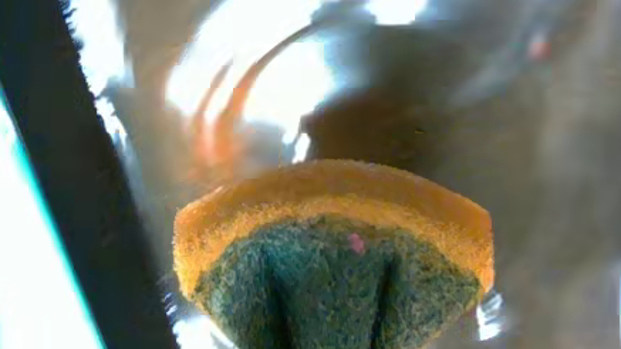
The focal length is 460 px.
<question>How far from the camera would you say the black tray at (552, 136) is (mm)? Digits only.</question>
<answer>143</answer>
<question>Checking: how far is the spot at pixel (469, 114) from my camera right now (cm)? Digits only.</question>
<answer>14</answer>
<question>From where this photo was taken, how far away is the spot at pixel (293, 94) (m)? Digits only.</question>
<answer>0.15</answer>
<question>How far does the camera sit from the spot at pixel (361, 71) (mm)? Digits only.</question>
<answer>144</answer>
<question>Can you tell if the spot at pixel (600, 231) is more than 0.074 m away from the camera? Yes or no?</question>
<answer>yes</answer>
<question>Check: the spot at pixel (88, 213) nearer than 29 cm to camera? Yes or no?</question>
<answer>yes</answer>
